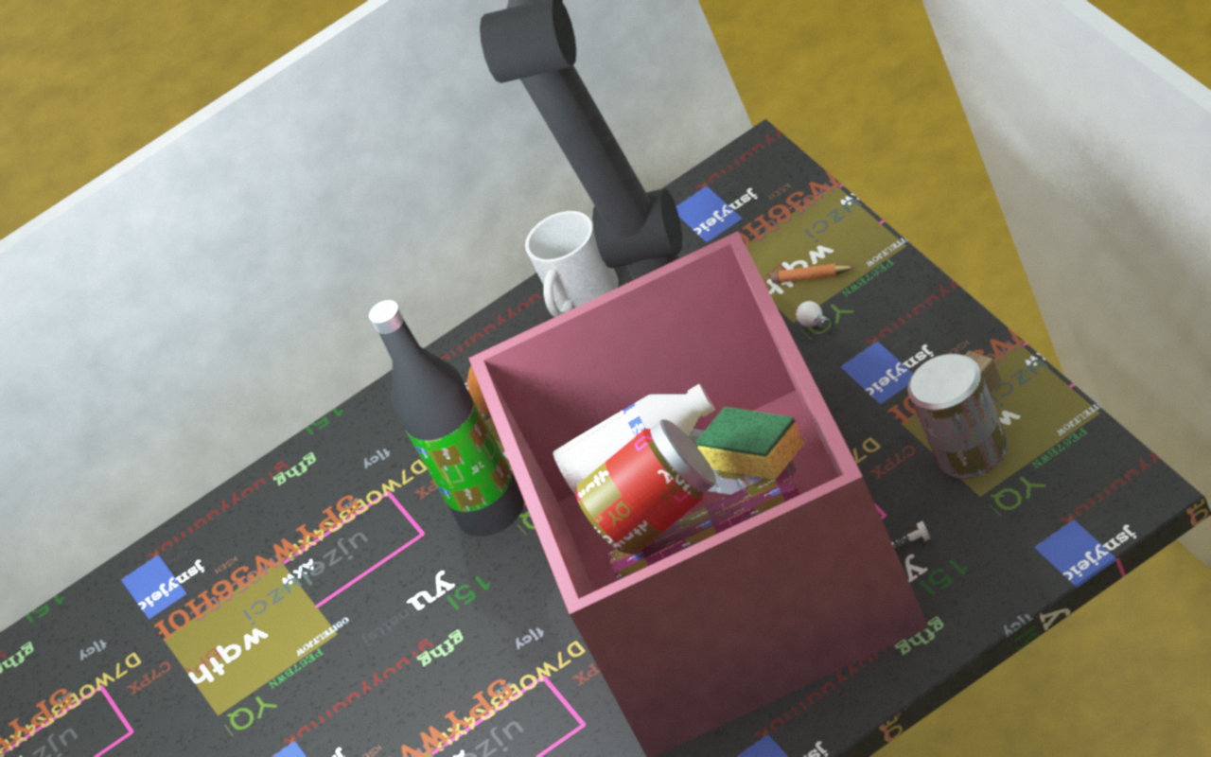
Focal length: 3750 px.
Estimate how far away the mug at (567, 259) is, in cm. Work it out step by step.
Physical span ≈ 6.9 cm
Edge pixels: (538, 273), (596, 246)
Span in pixels = sqrt((596 - 538)^2 + (273 - 246)^2) = 64 px
Depth = focal length * physical span / span in pixels = 3750 * 6.9 / 64 = 404.3 cm
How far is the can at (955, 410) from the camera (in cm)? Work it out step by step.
Physical span ≈ 12.7 cm
Edge pixels: (934, 357), (981, 474)
Span in pixels = sqrt((981 - 934)^2 + (474 - 357)^2) = 126 px
Depth = focal length * physical span / span in pixels = 3750 * 12.7 / 126 = 378.0 cm
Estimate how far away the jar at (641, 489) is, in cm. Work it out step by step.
Physical span ≈ 12.7 cm
Edge pixels: (595, 528), (696, 445)
Span in pixels = sqrt((696 - 595)^2 + (528 - 445)^2) = 131 px
Depth = focal length * physical span / span in pixels = 3750 * 12.7 / 131 = 363.5 cm
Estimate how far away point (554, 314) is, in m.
4.072
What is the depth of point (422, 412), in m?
3.801
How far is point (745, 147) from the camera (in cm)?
422.1
